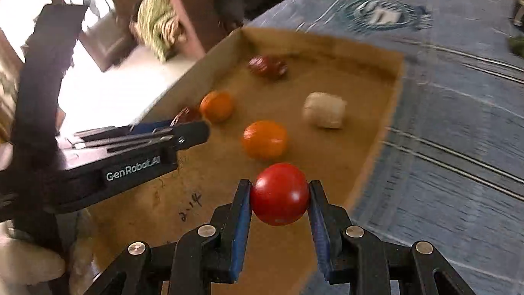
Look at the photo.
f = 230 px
(1) Which of the glossy round tomato at (279, 197) or the orange at (265, 138) could the wrist camera touch with a longer straight move?
Solution: The orange
(2) If the rule is 'grab the glossy round tomato at (279, 197) unless it is farther from the camera than the orange at (265, 138)', should the glossy round tomato at (279, 197) be grabbed?
Solution: Yes
